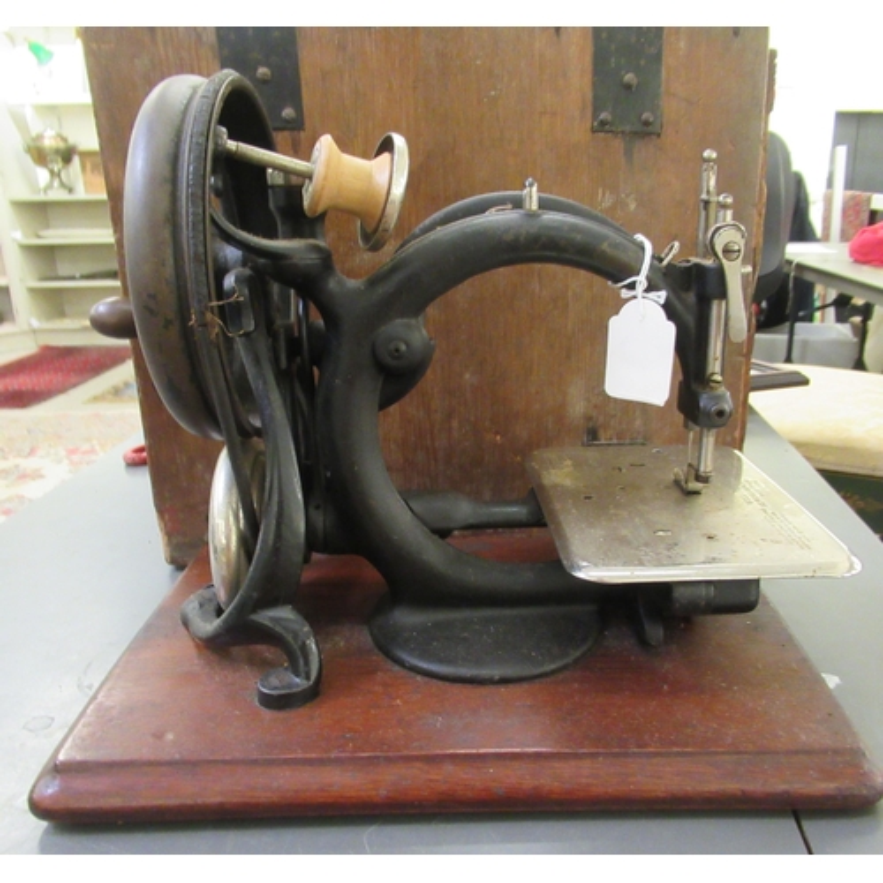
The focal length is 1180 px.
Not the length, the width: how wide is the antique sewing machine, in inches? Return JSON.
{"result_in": 12.4}
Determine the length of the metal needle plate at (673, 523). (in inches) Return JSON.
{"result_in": 5.6}
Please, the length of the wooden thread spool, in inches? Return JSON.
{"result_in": 1.4}
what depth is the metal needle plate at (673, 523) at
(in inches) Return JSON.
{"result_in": 20.1}
